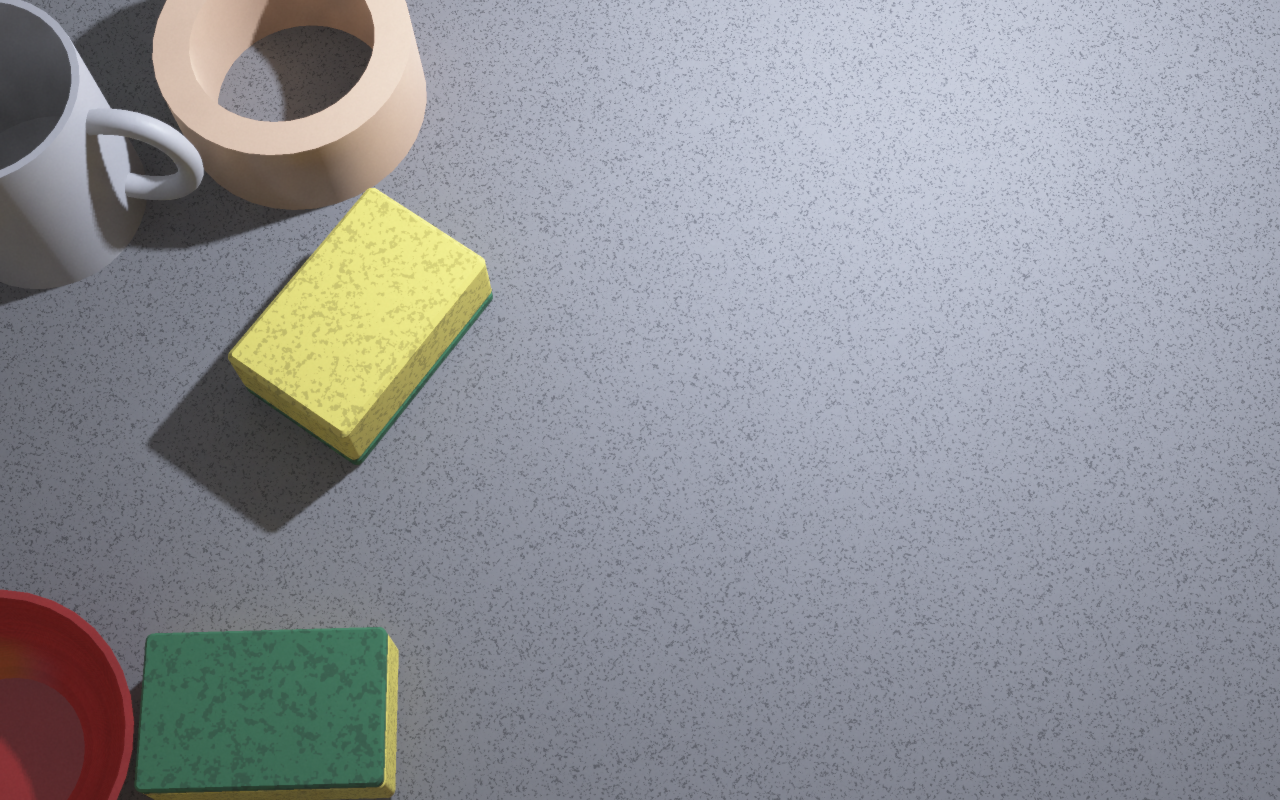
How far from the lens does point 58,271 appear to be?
2.365ft

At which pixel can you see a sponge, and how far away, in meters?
[268,715], 0.634 meters

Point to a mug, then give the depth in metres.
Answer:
(79, 163), 0.676 metres

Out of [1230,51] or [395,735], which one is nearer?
[395,735]

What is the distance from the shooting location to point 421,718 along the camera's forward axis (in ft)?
2.185

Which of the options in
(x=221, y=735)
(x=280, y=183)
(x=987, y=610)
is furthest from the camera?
(x=280, y=183)

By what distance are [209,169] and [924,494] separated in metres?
0.326

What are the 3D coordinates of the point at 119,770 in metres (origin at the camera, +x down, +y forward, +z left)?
(0.132, 0.627, 0.186)

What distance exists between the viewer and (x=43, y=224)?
27.01 inches

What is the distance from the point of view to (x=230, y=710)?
2.082 ft

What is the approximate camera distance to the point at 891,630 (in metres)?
0.675

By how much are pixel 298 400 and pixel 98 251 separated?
0.121 meters

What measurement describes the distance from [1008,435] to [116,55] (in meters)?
0.418

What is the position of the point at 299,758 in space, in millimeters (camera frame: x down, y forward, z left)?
(128, 628, 122)

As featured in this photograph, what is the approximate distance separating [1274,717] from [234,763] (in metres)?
0.385

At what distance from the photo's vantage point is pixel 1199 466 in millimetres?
696

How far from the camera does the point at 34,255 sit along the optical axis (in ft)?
2.309

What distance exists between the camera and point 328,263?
69.4cm

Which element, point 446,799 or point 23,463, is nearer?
point 446,799
